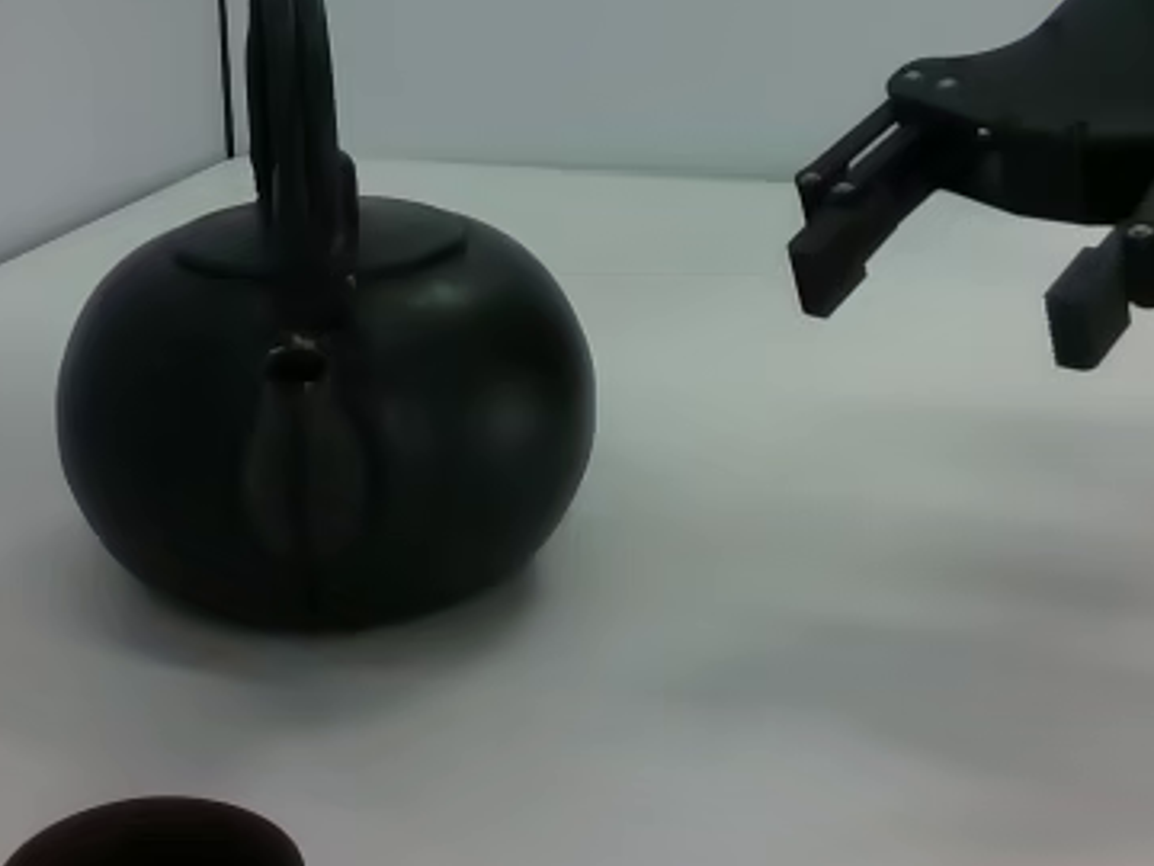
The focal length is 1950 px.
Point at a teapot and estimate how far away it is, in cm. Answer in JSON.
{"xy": [331, 389], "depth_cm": 38.5}
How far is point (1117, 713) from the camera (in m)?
0.41
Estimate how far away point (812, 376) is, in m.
0.62
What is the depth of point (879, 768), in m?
0.39
